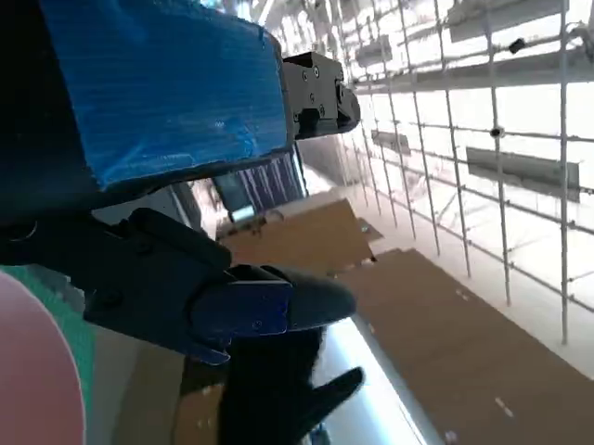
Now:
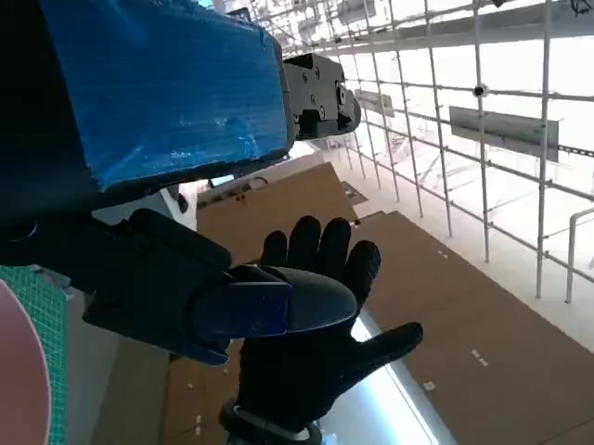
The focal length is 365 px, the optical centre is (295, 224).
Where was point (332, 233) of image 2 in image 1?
moved
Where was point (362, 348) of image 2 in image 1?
moved
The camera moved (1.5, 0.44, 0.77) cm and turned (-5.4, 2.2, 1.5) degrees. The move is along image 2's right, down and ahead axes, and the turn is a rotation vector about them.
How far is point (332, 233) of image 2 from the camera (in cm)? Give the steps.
Match in image 1: it moved, so can't triangulate
Depth ≈ 30.1 cm
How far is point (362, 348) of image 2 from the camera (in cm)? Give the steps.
Match in image 1: it moved, so can't triangulate
Depth ≈ 28.4 cm
